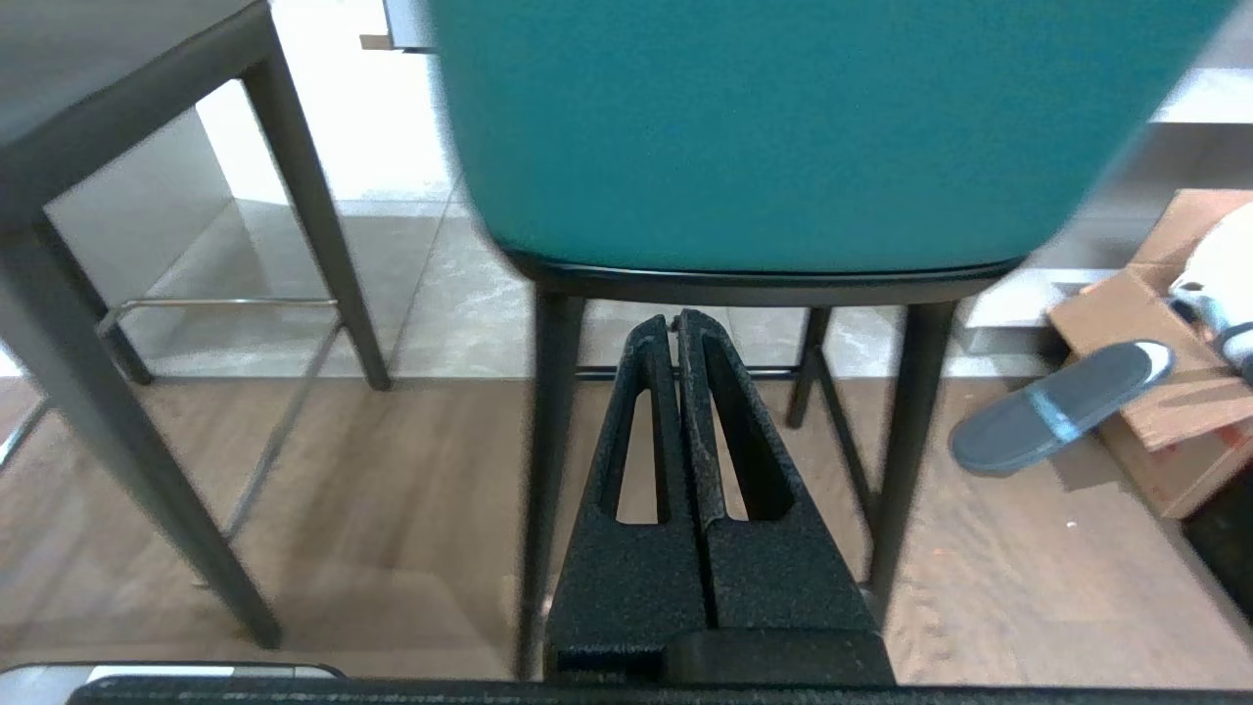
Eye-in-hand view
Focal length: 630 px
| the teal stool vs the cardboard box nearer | teal stool |
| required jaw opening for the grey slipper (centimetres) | 9.9 |
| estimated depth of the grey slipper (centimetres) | 87.4 |
